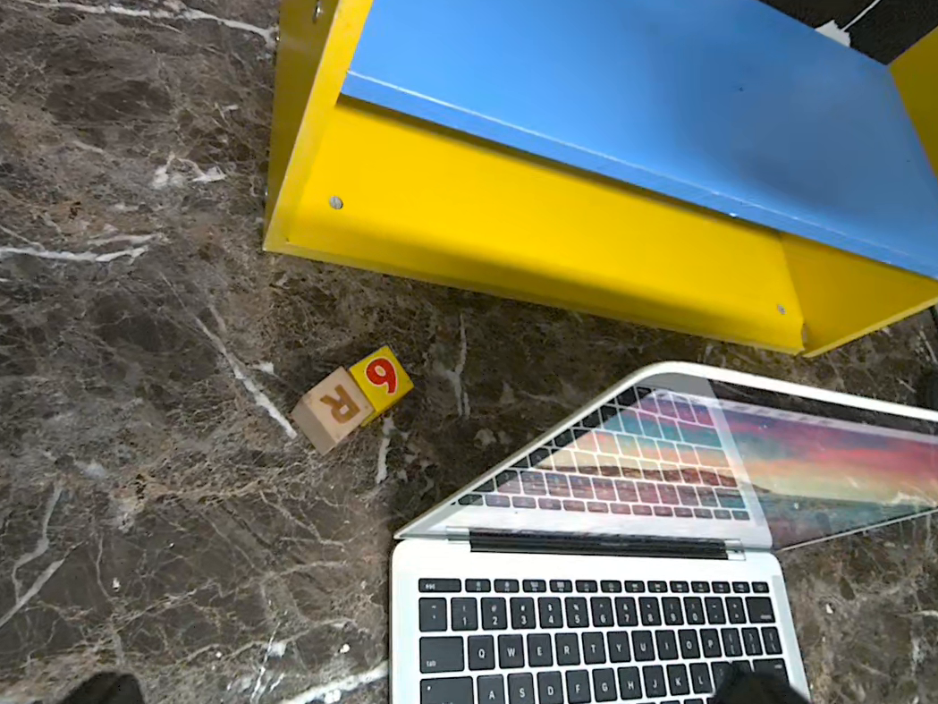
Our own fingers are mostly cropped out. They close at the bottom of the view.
> For alignment with the lettered block at x=349, y=400, is a rightward move of the end effector required? Reply YES or NO.
NO
> if the hand moves 54 centimeters straight ahead, does it still fall short of the lettered block at x=349, y=400
Reply YES or NO.
NO
